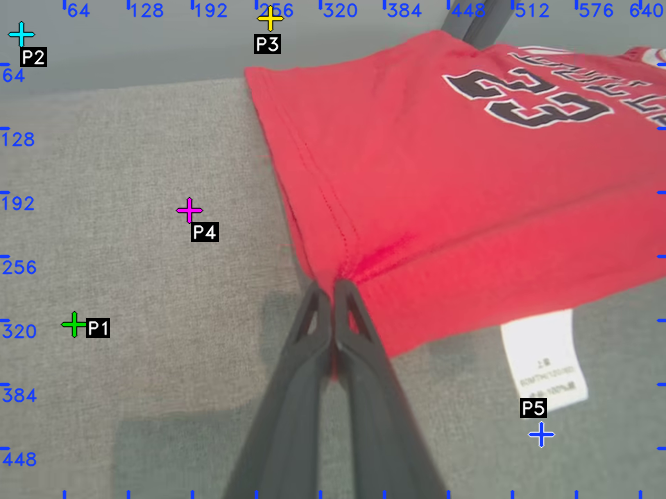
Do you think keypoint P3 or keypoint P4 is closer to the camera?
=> keypoint P4
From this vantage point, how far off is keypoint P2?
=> 35.3 centimetres
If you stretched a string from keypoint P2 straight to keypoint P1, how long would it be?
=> 37.8 centimetres
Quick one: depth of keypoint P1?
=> 17.1 centimetres
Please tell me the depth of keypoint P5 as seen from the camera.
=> 17.8 centimetres
